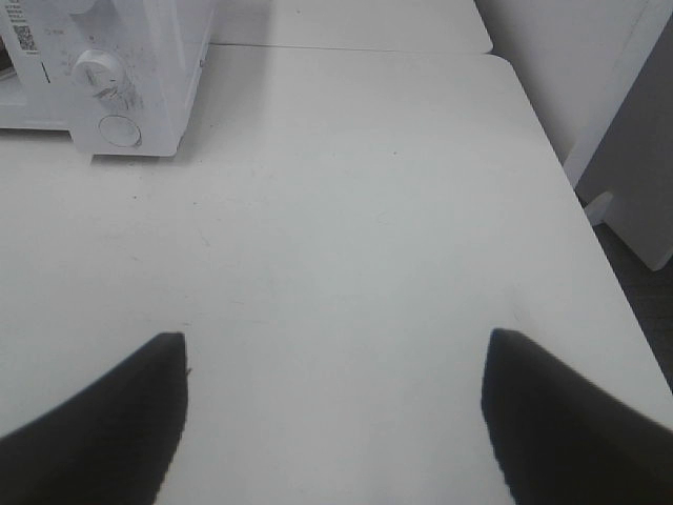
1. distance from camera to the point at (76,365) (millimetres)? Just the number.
383
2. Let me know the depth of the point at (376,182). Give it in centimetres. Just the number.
53.2
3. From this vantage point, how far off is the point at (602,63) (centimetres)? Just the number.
53.7
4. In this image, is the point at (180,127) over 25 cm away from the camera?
yes
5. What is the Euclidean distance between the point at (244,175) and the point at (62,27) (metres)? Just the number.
0.195
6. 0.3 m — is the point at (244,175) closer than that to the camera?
no
